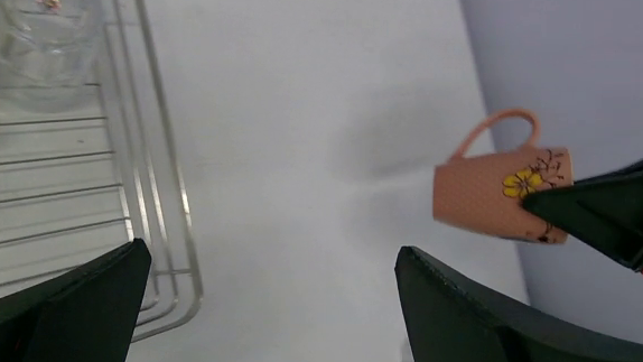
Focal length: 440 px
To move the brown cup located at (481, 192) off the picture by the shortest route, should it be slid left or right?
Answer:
Right
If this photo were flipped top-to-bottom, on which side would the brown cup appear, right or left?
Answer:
Right
